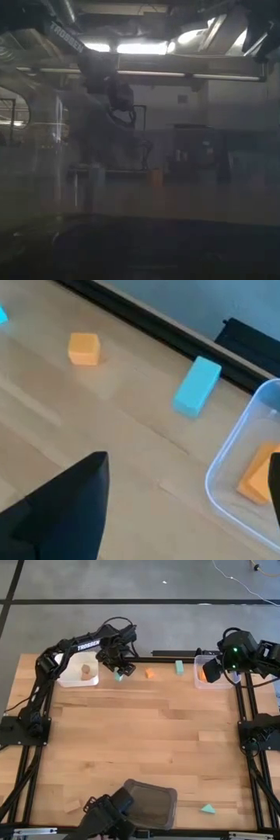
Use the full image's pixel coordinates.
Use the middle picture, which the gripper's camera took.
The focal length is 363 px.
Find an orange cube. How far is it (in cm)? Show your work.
Pixel: (84, 347)
Edge pixels: (67, 349), (99, 349)
Apparent size = 99 − 67 = 32 px
Physical size ≈ 3.8 cm
Depth = focal length × physical size / apparent size = 363 × 3.8 / 32 = 43.1 cm
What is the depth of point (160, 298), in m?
1.52
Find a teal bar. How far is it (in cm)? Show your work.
Pixel: (196, 386)
Edge pixels: (182, 413), (211, 361)
Apparent size = √((211 − 182)² + (413 − 361)²) = 60 px
Physical size ≈ 6.9 cm
Depth = focal length × physical size / apparent size = 363 × 6.9 / 60 = 41.7 cm
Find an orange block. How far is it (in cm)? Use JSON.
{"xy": [258, 475], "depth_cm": 36.9}
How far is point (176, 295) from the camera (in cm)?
151.9
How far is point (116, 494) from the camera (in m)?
0.40
